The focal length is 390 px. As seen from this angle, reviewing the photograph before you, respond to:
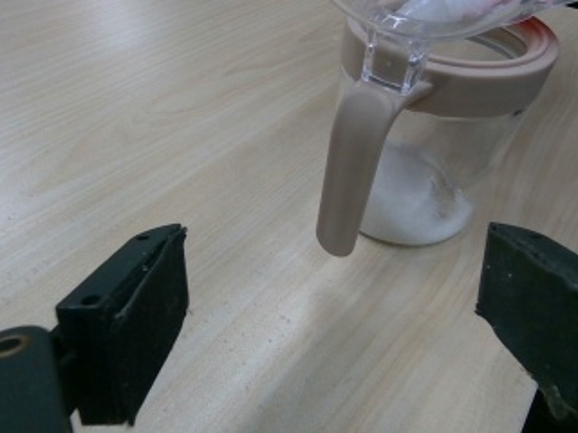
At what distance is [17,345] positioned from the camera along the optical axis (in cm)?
6.3

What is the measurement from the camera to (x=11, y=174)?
22.2 cm

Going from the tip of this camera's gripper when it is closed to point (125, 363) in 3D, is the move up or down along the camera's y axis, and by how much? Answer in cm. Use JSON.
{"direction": "down", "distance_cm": 1.8}

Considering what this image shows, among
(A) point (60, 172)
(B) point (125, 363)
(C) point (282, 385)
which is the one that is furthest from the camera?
(A) point (60, 172)

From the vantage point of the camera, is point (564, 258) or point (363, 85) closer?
point (564, 258)

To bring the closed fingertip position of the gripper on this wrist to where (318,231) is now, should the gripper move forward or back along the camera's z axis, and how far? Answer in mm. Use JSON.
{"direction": "forward", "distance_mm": 46}

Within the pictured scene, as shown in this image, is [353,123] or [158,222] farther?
[158,222]

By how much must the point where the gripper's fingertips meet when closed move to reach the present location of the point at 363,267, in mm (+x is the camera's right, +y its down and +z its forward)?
(22, 17, 72)

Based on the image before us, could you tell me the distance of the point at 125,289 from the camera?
70 mm

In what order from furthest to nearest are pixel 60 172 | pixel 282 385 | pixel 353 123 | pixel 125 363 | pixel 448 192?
pixel 60 172, pixel 448 192, pixel 282 385, pixel 353 123, pixel 125 363

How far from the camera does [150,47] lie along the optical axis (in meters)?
0.326

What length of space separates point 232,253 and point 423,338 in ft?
0.308

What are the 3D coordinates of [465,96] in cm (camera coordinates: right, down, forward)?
(5.8, -4.0, 12.7)

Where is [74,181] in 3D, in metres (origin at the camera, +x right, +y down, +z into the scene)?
(-0.118, -0.019, 0.219)

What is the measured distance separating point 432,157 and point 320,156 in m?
0.092

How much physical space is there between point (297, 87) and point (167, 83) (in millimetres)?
95

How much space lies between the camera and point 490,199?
0.217 metres

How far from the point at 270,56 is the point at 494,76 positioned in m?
0.232

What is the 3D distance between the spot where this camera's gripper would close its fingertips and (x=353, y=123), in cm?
3.9

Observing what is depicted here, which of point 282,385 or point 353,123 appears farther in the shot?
point 282,385

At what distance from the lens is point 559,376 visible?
7.1 cm

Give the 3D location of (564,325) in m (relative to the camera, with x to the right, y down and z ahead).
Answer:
(0.050, 0.020, 0.069)

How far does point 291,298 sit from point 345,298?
0.95 inches

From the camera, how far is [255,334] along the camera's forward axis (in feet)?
0.531

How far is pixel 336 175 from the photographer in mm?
135

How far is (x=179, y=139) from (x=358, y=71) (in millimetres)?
140

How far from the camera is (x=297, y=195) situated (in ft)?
0.709
